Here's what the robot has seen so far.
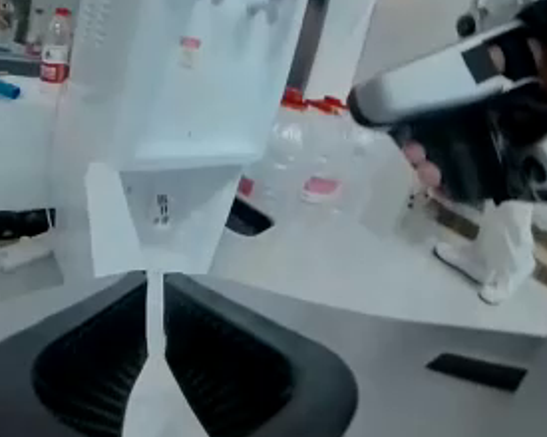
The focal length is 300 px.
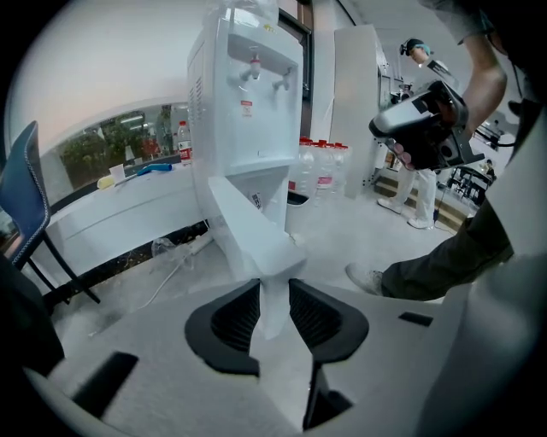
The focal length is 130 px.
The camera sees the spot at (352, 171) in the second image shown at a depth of 113.0 cm.
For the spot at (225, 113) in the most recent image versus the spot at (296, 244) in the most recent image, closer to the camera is the spot at (225, 113) in the most recent image.
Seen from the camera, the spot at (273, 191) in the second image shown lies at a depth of 55.4 cm.
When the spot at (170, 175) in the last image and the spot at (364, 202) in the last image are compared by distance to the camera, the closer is the spot at (170, 175) in the last image.
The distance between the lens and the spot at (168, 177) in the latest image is 45.4 cm.
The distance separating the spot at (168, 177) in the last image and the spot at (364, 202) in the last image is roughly 155.3 cm.
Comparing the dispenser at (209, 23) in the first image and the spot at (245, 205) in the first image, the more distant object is the spot at (245, 205) in the first image.
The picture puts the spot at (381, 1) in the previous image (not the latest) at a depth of 121.8 cm.
